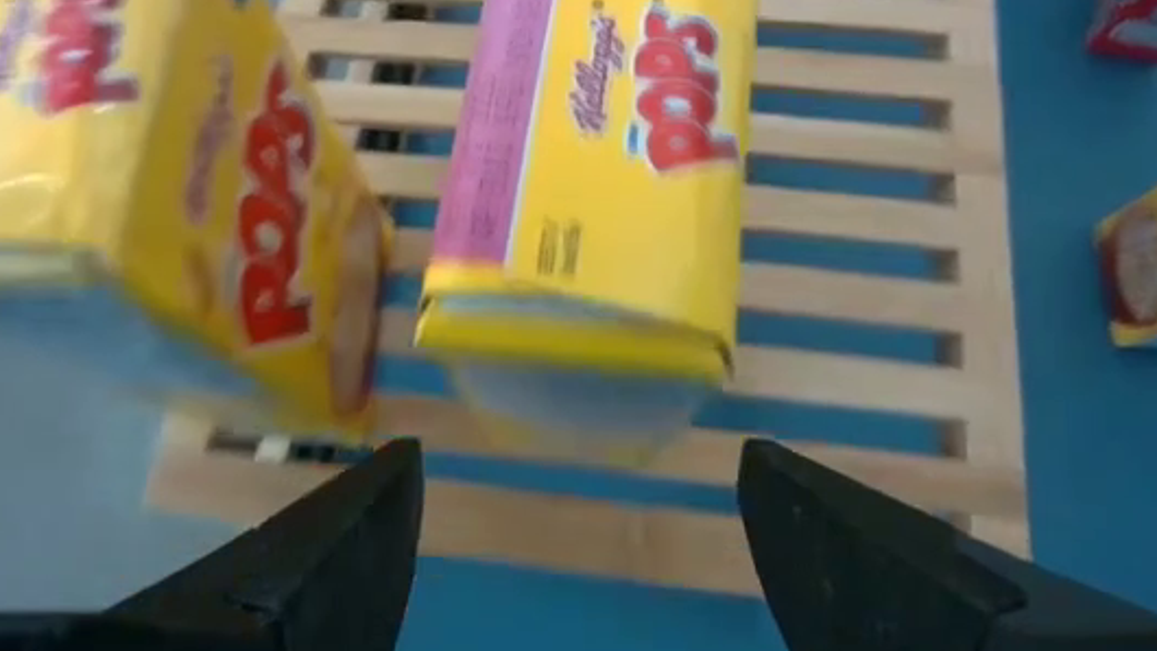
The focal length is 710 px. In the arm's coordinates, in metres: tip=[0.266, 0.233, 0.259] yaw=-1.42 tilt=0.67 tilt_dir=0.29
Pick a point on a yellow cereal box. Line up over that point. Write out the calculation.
Yellow cereal box: pixel (579, 309)
Spot straight below the gripper: (592, 515)
Offset right in the image ≈ 0.001 m
Offset up in the image ≈ 0.017 m
Image right, in the arm's axes = (cos(yaw), sin(yaw)) = (cos(-1.42), sin(-1.42)) = (0.150, -0.989)
Image up, in the arm's axes = (-sin(yaw), cos(yaw)) = (0.989, 0.150)
Move = offset right * image right + offset up * image up = 0.001 * (0.150, -0.989) + 0.017 * (0.989, 0.150) = (0.017, 0.002) m
New position = tip + move = (0.266, 0.233) + (0.017, 0.002) = (0.283, 0.235) m
Length of the move = sqrt(0.017^2 + 0.002^2) = 0.017 m
Lined up to begin with (within 0.02 m)? 0.017 < 0.02, so yes
